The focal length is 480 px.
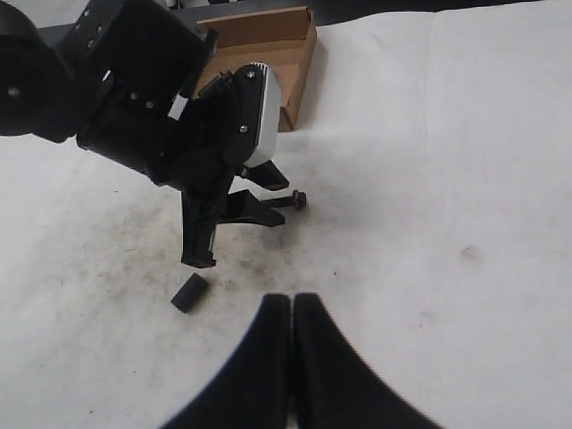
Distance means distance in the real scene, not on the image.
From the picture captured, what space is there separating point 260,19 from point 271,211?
28.3cm

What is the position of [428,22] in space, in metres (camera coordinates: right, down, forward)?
(0.160, -0.215, 0.534)

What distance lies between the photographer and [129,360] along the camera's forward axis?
0.443 metres

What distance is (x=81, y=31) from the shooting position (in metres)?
0.304

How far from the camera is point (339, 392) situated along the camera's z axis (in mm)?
76

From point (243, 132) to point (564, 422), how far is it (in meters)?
0.282

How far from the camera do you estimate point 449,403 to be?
1.148 feet

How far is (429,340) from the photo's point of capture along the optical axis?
0.374 metres

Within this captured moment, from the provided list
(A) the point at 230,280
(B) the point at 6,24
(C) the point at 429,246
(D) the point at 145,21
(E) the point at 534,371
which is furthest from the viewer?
(A) the point at 230,280

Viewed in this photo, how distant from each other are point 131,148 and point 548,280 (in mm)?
321

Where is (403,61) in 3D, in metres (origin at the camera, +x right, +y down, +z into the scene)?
(0.127, -0.166, 0.518)

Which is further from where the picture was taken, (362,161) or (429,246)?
(362,161)

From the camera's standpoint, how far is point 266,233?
0.464 metres

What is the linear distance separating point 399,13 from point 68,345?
0.498 meters

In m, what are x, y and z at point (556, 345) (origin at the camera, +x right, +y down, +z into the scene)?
(0.191, 0.092, 0.346)

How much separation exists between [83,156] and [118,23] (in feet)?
1.116

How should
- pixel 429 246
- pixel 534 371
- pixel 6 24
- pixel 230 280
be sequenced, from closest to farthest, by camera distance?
pixel 6 24 < pixel 534 371 < pixel 429 246 < pixel 230 280

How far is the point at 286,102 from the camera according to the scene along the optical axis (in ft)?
1.761

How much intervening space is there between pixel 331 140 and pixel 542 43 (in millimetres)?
229

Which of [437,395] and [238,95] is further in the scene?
[437,395]

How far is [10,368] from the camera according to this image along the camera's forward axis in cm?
47.6

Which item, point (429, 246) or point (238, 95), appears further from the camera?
point (429, 246)

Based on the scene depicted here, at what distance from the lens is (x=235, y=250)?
46.5cm
